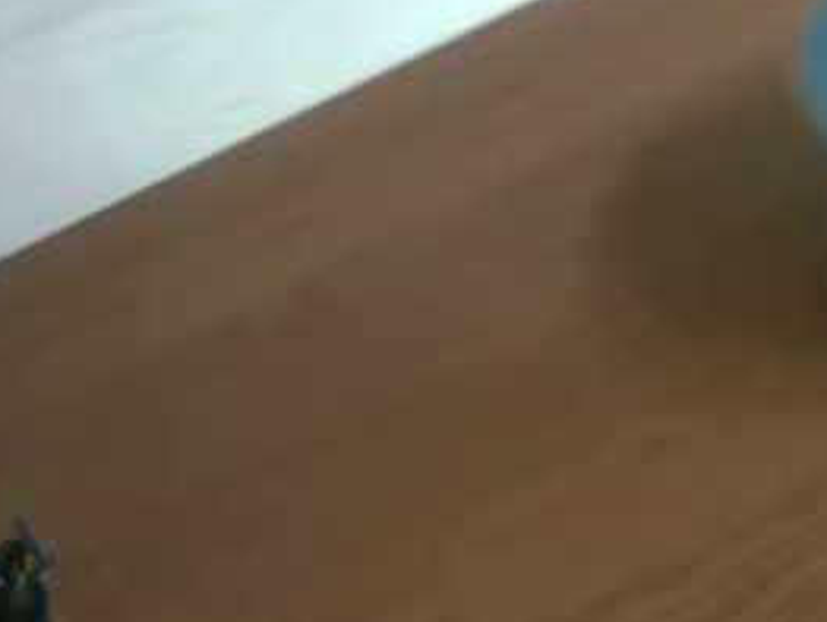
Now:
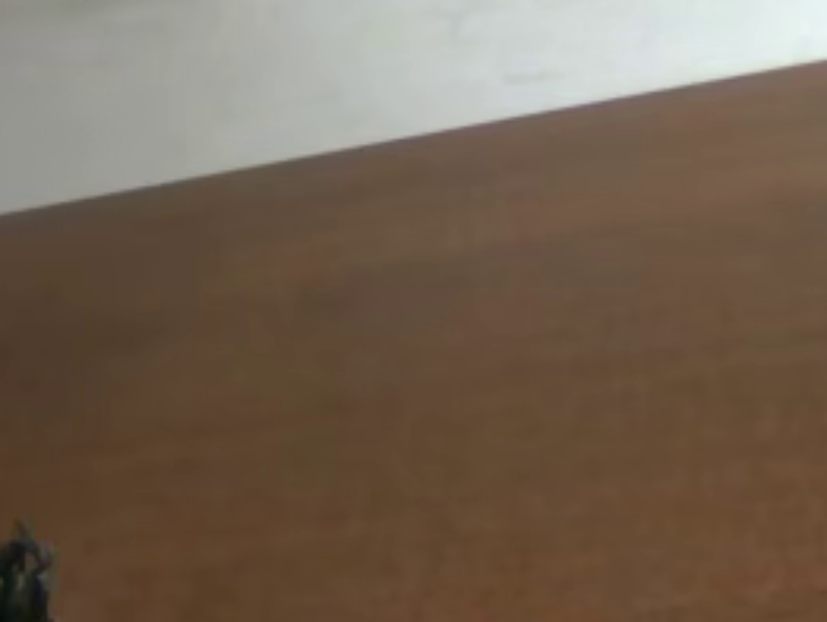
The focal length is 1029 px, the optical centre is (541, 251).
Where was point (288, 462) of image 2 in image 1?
[132, 598]
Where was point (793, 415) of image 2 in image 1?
[560, 419]
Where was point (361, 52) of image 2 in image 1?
[56, 128]
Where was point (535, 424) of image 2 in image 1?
[344, 492]
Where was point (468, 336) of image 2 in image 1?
[259, 413]
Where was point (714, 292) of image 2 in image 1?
[467, 306]
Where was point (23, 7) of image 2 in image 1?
out of view
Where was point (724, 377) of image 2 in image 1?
[495, 396]
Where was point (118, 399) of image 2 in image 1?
out of view
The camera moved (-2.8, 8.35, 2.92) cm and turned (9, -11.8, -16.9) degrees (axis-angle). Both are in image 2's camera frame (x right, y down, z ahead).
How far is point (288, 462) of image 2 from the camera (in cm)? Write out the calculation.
In image 1: (132, 598)
Lens distortion: small
Without the rotation = (132, 598) rotated by (-9, 11.8, 16.9) degrees = (240, 651)
Disparity in y = 651 − 462 = 189 px
Pixels from centre = 651 − 251 = 400 px
Depth = (focal length × move down − pixels from centre × move ahead) / disparity = (1029 × 8.35 − 400 × 2.92) / 189 = (8592.15 − 1168) / 189 = 7424.15 / 189 = 39.3 cm
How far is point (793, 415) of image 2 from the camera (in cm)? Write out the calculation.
In image 1: (560, 419)
Lens distortion: small
Without the rotation = (560, 419) rotated by (-9, 11.8, 16.9) degrees = (700, 625)
Disparity in y = 625 − 415 = 210 px
Pixels from centre = 625 − 251 = 374 px
Depth = (focal length × move down − pixels from centre × move ahead) / disparity = (1029 × 8.35 − 374 × 2.92) / 210 = (8592.15 − 1092.08) / 210 = 7500.07 / 210 = 35.7 cm
